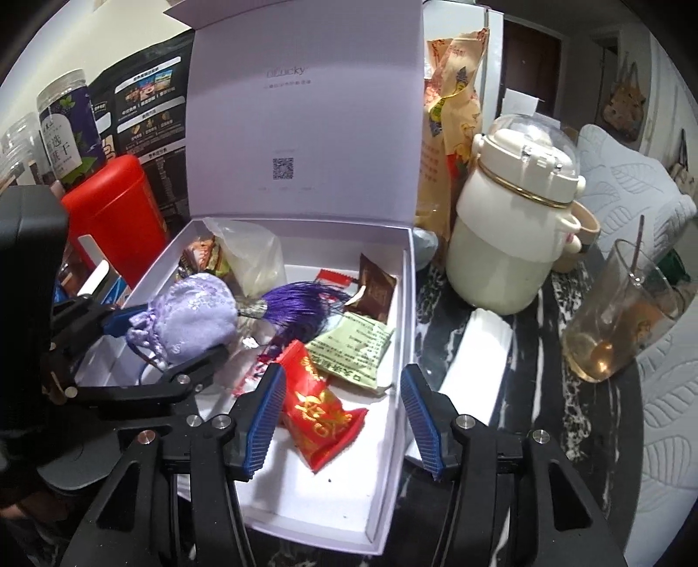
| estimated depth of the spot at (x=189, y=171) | 22 centimeters. |
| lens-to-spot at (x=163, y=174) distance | 22 centimeters. |
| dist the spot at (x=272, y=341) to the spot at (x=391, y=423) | 10 centimeters. |
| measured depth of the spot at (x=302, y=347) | 16 centimeters. |
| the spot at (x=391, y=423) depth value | 16 centimeters. |
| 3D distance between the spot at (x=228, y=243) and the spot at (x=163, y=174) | 16 centimeters. |
